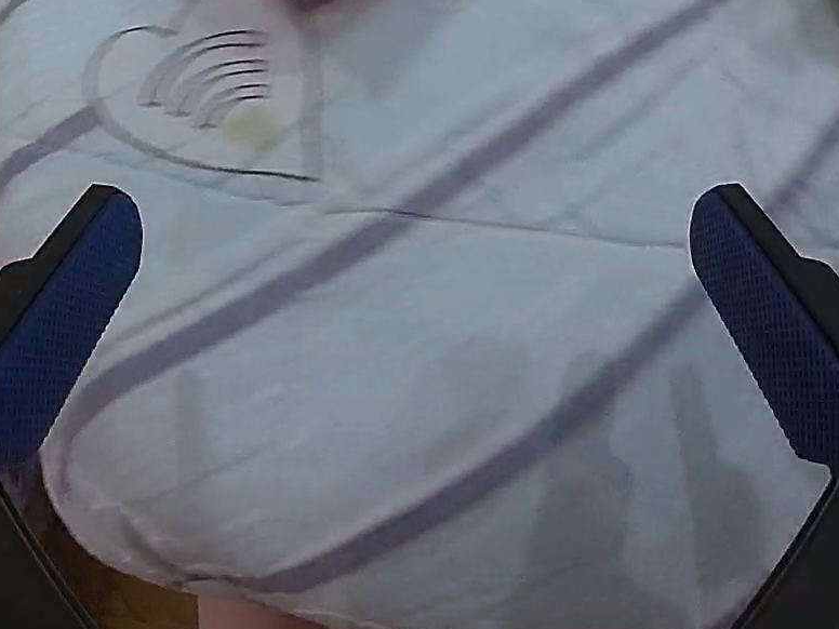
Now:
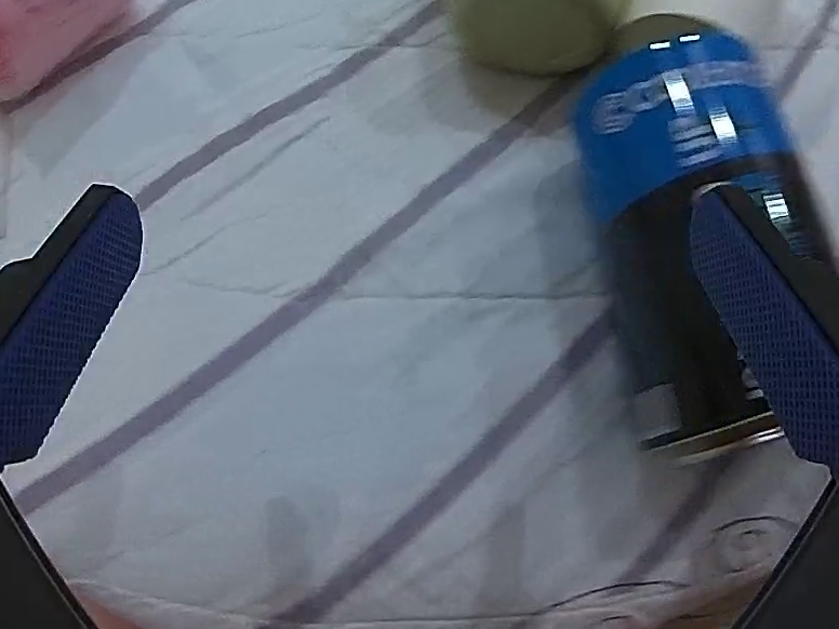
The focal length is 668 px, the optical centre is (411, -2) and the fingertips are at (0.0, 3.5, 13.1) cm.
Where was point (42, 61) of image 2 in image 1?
out of view
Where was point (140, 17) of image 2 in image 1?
out of view
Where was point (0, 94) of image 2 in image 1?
out of view
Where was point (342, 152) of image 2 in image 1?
[739, 82]
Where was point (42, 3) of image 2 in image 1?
out of view
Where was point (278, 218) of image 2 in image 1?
[689, 156]
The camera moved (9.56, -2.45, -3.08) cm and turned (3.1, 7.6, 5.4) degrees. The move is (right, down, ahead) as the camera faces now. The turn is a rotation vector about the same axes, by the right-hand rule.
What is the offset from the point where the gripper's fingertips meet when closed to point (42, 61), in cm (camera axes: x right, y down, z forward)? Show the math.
In image 1: out of view, so can't triangulate
Depth ≈ 20.4 cm
Right of the camera ≈ -12.7 cm
Down from the camera ≈ 2.1 cm
From the fingertips = (right, down, depth) - fingertips = (-12.7, 2.1, 20.4) - (0.0, 3.5, 13.1) = (-12.7, -1.4, 7.3) cm
Would closing now pinch that exact spot? no
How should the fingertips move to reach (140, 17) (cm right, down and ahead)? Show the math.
In image 1: out of view, so can't triangulate
Depth ≈ 24.9 cm
Right of the camera ≈ -10.7 cm
Down from the camera ≈ 0.7 cm
From the fingertips = (right, down, depth) - fingertips = (-10.7, 0.7, 24.9) - (0.0, 3.5, 13.1) = (-10.7, -2.8, 11.8) cm
Would closing now pinch that exact spot? no
